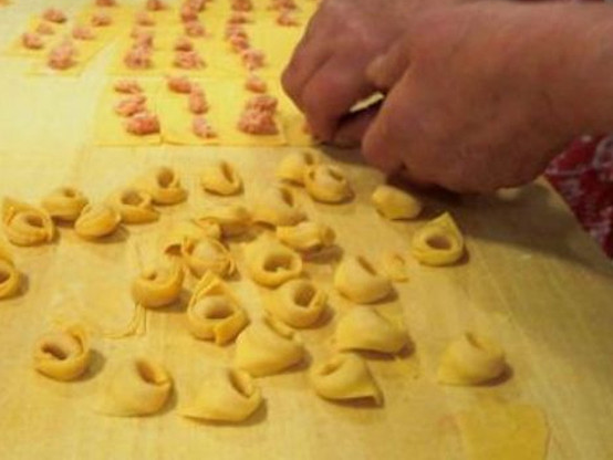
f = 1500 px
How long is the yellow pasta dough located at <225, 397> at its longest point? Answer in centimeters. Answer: Best guess, 3.2 centimetres.
